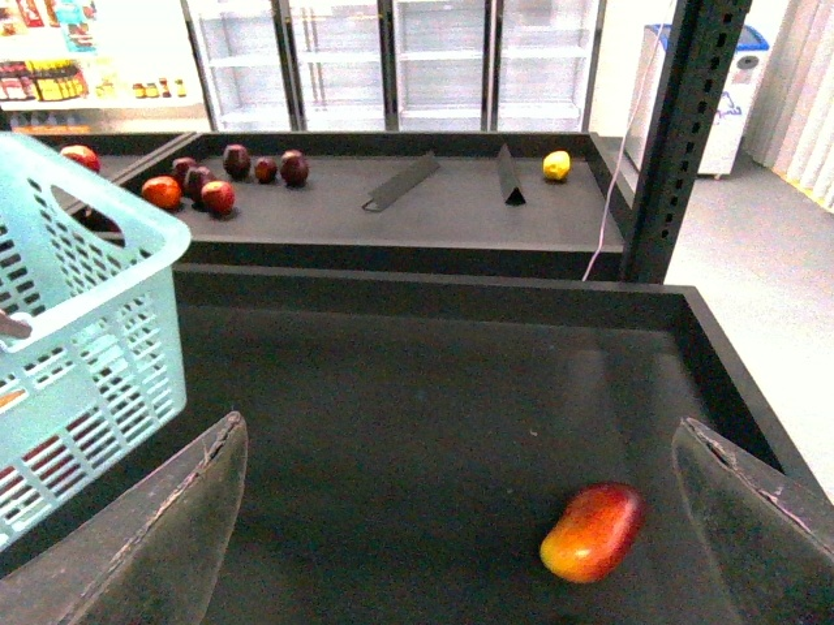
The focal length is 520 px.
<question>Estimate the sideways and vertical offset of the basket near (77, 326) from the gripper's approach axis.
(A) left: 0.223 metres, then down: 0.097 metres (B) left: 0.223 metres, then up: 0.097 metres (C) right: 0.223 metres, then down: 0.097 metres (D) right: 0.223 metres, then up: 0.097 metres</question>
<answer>(A) left: 0.223 metres, then down: 0.097 metres</answer>
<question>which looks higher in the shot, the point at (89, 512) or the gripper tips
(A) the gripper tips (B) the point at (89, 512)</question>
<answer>(A) the gripper tips</answer>
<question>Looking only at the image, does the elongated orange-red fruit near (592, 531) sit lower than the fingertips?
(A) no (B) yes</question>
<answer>(B) yes</answer>
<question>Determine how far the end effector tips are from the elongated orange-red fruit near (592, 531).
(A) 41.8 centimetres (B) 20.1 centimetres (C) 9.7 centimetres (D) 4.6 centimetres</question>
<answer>(A) 41.8 centimetres</answer>
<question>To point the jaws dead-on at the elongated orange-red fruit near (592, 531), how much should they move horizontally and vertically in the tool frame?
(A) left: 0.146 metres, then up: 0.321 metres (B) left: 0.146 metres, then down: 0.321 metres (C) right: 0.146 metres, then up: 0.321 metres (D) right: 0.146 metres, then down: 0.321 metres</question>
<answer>(D) right: 0.146 metres, then down: 0.321 metres</answer>
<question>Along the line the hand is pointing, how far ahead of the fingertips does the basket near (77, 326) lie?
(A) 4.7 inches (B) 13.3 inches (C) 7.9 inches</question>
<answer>(C) 7.9 inches</answer>
